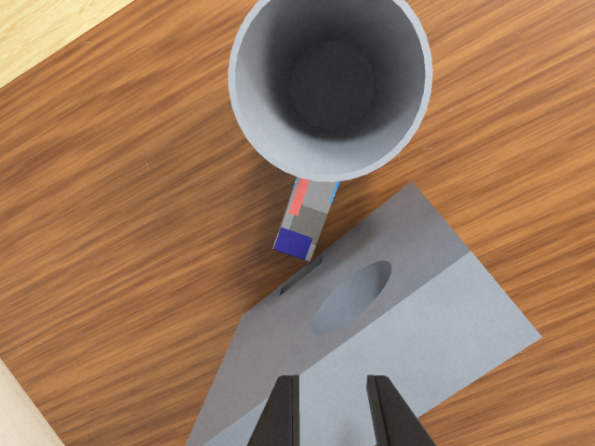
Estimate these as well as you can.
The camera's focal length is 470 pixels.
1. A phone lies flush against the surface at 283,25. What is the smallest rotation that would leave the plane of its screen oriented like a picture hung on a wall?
7°
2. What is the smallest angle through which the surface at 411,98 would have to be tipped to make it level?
83°
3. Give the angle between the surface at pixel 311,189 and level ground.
0°
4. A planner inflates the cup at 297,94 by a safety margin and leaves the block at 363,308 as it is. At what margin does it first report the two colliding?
39 millimetres
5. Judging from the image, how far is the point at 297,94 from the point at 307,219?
82 millimetres
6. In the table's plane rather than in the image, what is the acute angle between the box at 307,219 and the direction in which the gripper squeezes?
72°
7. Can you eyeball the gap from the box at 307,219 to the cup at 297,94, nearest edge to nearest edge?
20 millimetres
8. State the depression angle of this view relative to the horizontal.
74°
